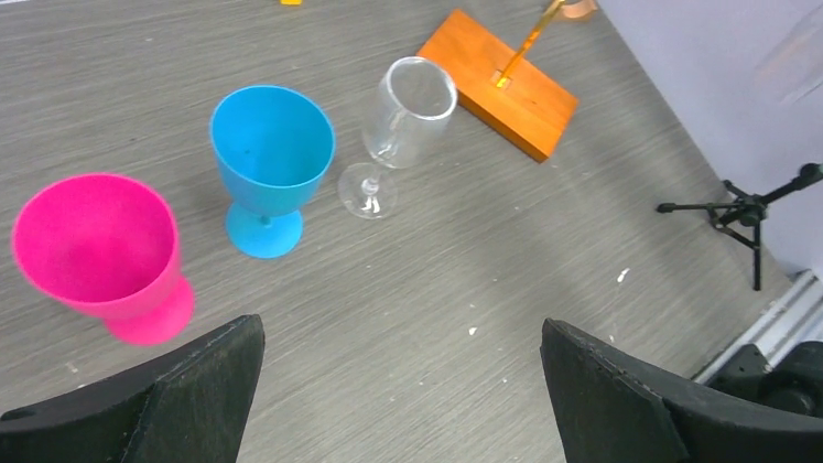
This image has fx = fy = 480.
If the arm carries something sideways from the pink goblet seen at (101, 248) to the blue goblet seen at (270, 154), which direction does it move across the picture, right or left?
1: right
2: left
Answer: 1
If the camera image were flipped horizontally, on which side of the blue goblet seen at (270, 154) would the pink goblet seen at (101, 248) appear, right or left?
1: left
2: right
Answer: 2
